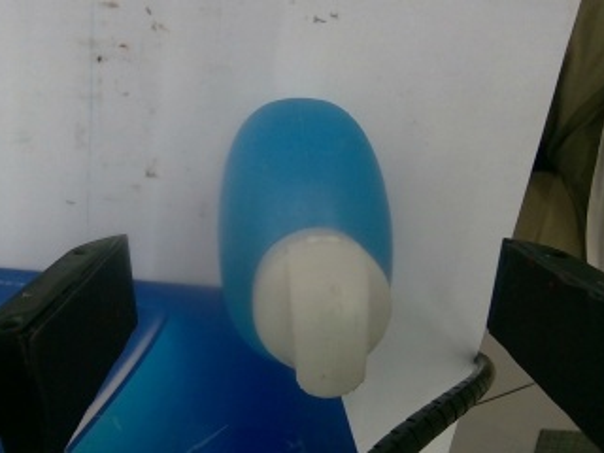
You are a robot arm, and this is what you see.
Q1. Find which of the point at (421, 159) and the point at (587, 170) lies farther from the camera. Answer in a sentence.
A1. Between the point at (421, 159) and the point at (587, 170), the one lying at greater depth is the point at (587, 170).

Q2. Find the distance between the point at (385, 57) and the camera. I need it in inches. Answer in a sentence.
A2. Along the camera's viewing axis, the point at (385, 57) is 10.5 inches out.

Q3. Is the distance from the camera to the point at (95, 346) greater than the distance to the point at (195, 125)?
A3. No.

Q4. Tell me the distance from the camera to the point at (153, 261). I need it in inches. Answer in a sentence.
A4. The estimated depth of the point at (153, 261) from the camera is 11.0 inches.

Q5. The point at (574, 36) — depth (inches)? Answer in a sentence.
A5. Looking through the camera, the point at (574, 36) is about 15.0 inches away.

